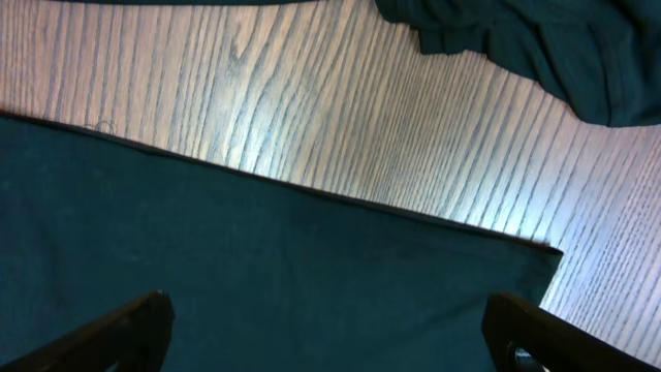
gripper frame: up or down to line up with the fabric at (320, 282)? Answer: down
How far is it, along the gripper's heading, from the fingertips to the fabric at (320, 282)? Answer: 12.1 cm
